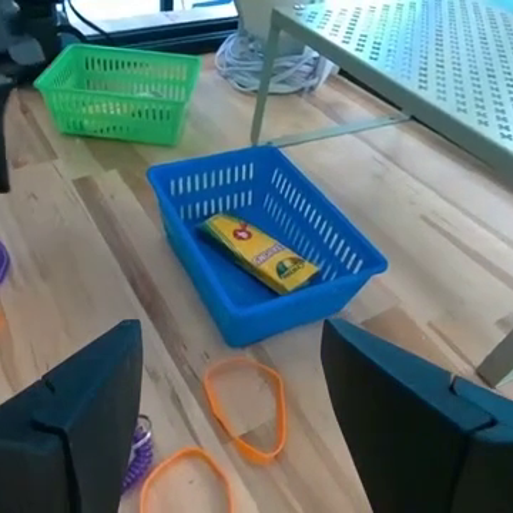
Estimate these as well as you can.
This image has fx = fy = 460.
Operator: Tell the distance of the fingers tips to the yellow box near (262, 255).
Robot: 9.4 in.
